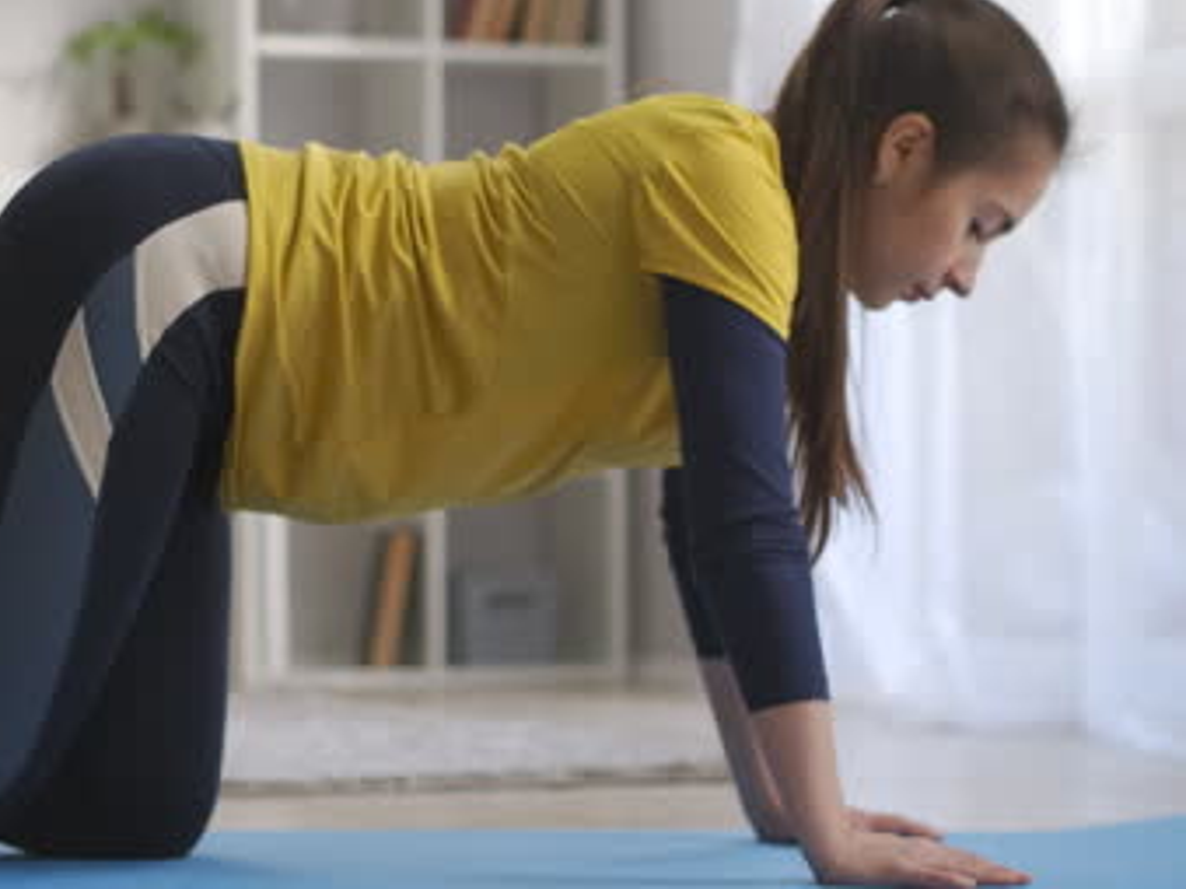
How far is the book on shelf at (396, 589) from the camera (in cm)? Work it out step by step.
Edges: (402, 525), (382, 669)
True size ≈ 28.2 cm
Size in pixels = √((402 - 382)² + (669 - 525)²) = 145 px
Focal length ≈ 2280 px
Depth = focal length × true size / size in pixels = 2280 × 28.2 / 145 = 443.4 cm
